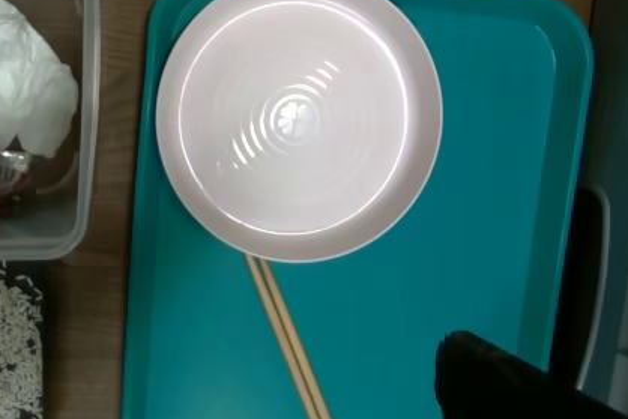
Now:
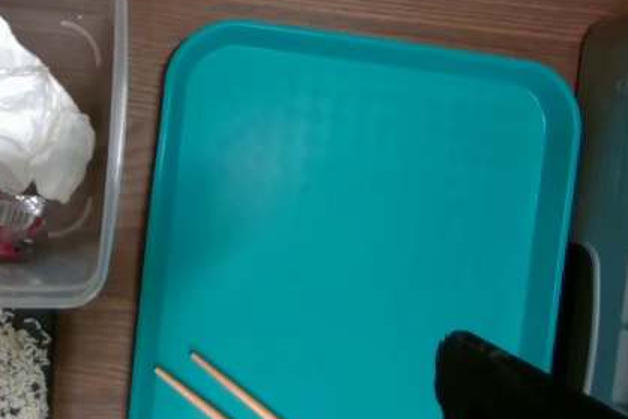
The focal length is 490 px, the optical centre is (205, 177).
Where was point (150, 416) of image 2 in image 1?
[147, 370]
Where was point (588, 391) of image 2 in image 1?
[593, 344]
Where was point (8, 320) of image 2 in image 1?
[0, 278]
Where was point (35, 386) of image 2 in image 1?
[30, 342]
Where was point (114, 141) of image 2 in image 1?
[88, 91]
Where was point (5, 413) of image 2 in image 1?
[2, 369]
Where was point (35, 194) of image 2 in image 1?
[19, 150]
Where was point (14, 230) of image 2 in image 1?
out of view
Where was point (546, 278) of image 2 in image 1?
[553, 225]
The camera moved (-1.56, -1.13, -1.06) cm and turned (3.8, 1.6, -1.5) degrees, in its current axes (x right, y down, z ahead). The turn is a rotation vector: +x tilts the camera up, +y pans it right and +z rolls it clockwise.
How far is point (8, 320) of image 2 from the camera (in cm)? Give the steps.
Same point in image 1: (0, 278)
Lens distortion: small
Corrected for the turn = (0, 278) rotated by (-3.8, -1.6, 1.5) degrees = (-23, 308)
Disparity in x = -23 - 8 = -31 px
Pixels from centre = -23 - 205 = -228 px
Depth = (focal length * move right - pixels from centre * move ahead) / disparity = (490 * (-1.56) - (-228) * (-1.06)) / (-31) = (-764.4 - 241.68) / (-31) = -1006.08 / (-31) = 32.5 cm
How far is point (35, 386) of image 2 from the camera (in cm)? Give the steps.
Same point in image 1: (30, 342)
Lens distortion: small
Corrected for the turn = (30, 342) rotated by (-3.8, -1.6, 1.5) degrees = (5, 376)
Disparity in x = 5 - 35 = -30 px
Pixels from centre = 5 - 205 = -200 px
Depth = (focal length * move right - pixels from centre * move ahead) / disparity = (490 * (-1.56) - (-200) * (-1.06)) / (-30) = (-764.4 - 212) / (-30) = -976.4 / (-30) = 32.5 cm
